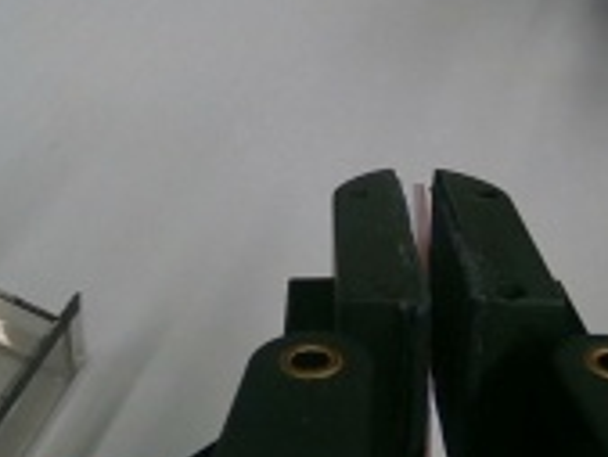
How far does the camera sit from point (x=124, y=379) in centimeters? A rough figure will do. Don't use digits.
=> nineteen centimetres
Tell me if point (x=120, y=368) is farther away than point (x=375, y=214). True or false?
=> true
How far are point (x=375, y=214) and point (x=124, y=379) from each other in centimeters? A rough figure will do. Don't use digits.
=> eleven centimetres
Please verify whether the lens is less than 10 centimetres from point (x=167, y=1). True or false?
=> false
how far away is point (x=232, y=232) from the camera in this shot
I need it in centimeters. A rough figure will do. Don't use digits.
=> twenty-two centimetres
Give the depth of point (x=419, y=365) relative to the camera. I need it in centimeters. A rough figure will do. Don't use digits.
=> eight centimetres
